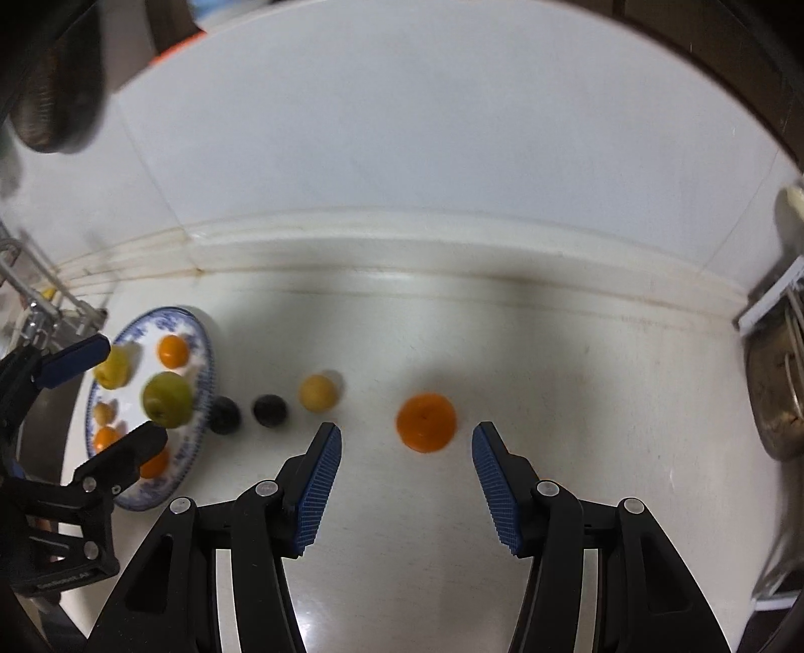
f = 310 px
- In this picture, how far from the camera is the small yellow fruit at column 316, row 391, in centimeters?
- 21.0 cm
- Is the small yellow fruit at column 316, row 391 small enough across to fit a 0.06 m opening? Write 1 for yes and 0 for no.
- 1
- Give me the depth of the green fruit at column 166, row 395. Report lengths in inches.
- 7.5 in
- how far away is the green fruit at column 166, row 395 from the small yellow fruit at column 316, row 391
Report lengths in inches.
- 5.1 in
